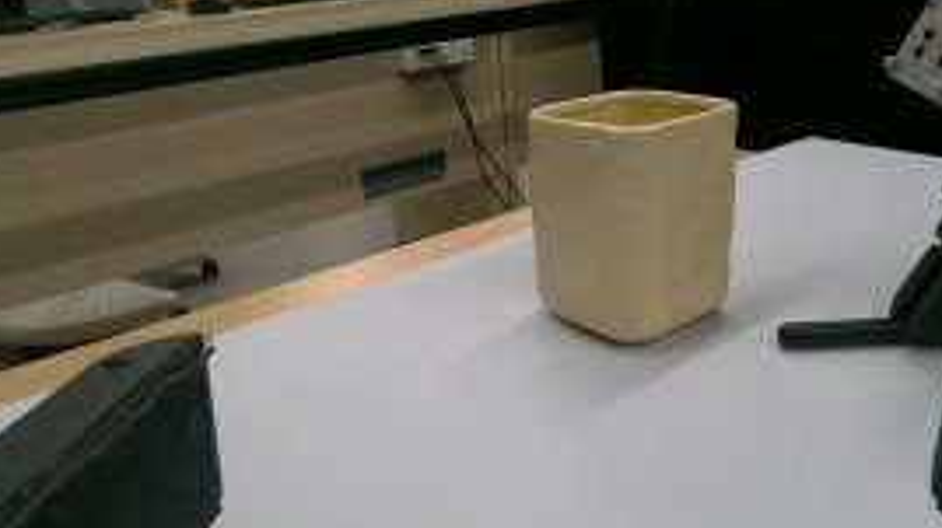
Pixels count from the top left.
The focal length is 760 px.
(1) Which half of the picture (right or left) would you mask so that the cup stays visible?
Solution: Left
(2) Were the cup exchanged with an item placed at the very middle of the picture, in which direction, left or right, would the cup be carried?
Solution: Left
